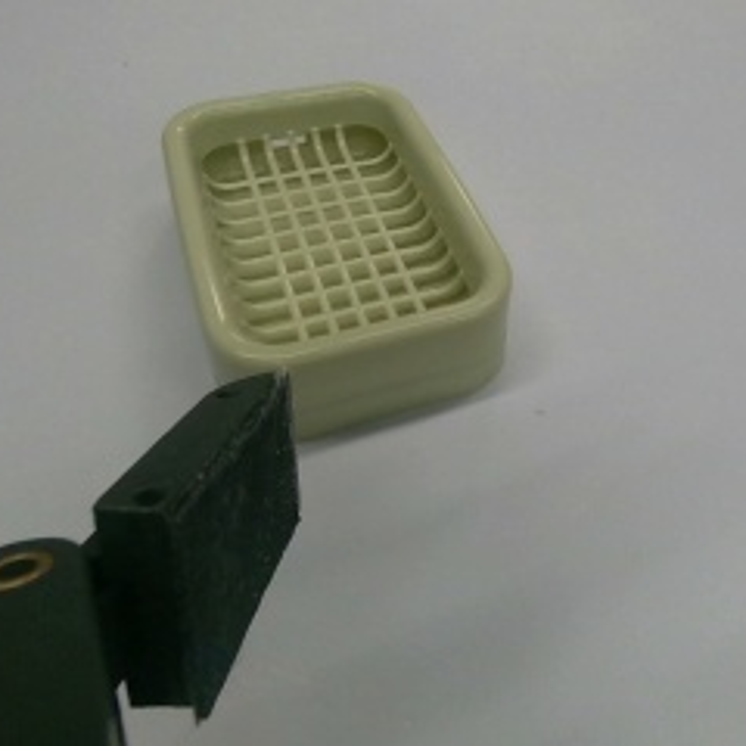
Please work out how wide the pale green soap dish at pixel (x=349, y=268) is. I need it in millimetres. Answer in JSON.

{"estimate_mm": 84}

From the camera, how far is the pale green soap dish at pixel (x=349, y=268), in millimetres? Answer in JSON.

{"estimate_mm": 209}

